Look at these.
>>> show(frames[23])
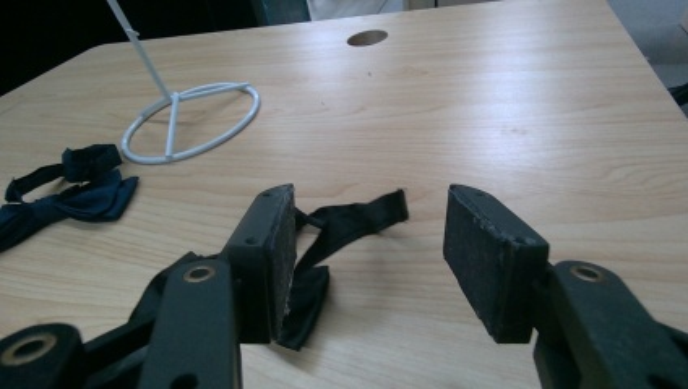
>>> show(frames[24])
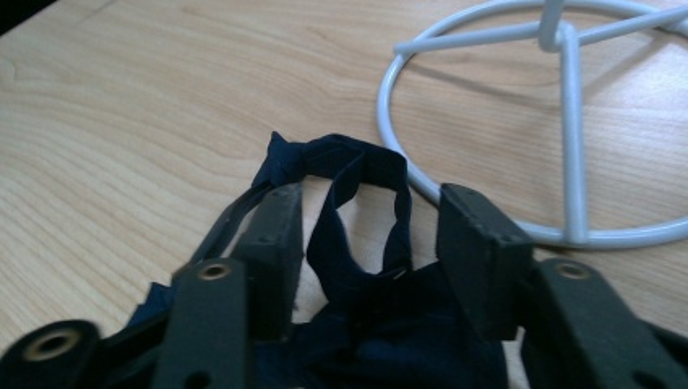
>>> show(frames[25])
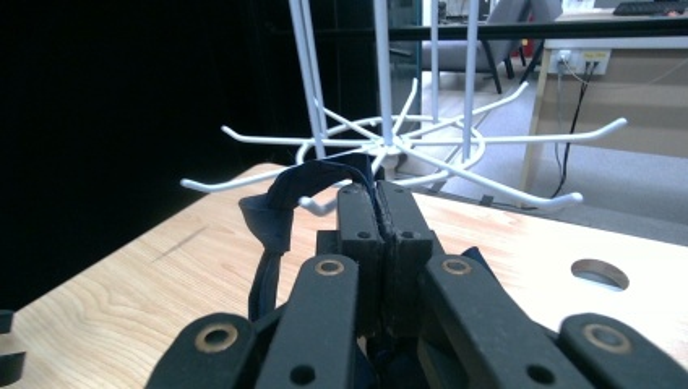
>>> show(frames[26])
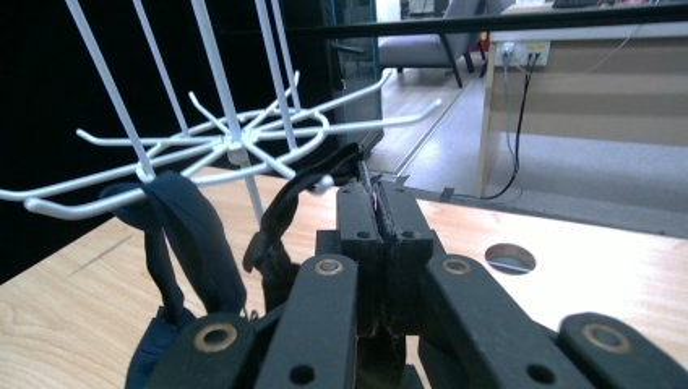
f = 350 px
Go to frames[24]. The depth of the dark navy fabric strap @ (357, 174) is 119 mm.
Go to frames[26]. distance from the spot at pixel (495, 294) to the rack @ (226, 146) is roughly 155 mm
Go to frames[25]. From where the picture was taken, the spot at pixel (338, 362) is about 49 mm away.
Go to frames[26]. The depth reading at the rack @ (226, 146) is 183 mm.
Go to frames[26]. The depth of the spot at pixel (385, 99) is 2995 mm.
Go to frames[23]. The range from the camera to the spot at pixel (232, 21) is 1415 mm.
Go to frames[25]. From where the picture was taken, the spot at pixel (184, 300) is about 387 mm away.
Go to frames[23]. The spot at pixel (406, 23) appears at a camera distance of 429 mm.
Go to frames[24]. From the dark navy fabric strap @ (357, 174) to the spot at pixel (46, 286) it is 132 mm.
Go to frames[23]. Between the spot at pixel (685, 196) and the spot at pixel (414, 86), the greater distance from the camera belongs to the spot at pixel (414, 86).
